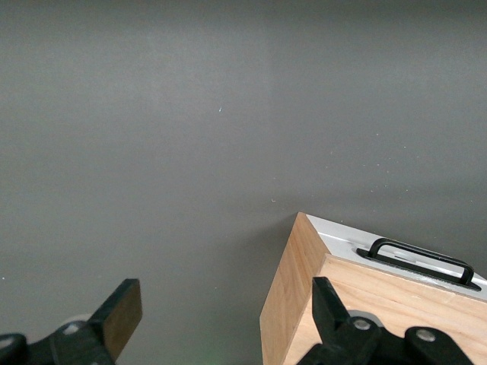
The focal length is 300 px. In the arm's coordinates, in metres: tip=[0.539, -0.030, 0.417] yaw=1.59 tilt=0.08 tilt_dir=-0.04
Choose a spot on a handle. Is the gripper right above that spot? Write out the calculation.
Handle: pixel (426, 252)
Going straight down, the gripper lands at: (241, 180)
Gap right in the image ≈ 0.288 m
Gap up in the image ≈ -0.096 m
Image right, in the arm's axes = (cos(yaw), sin(yaw)) = (cos(1.59), sin(1.59)) = (-0.019, 1.000)
Image up, in the arm's axes = (-sin(yaw), cos(yaw)) = (-1.000, -0.019)
Move = gap right · image right + gap up · image up = 0.288 · (-0.019, 1.000) + (-0.096) · (-1.000, -0.019) = (0.091, 0.290) m
New position = tip + move = (0.539, -0.030) + (0.091, 0.290) = (0.630, 0.260) m
Length of the move = √(0.091² + 0.290²) = 0.304 m
Lined up (within 0.02 m)? 0.304 ≥ 0.02, so no
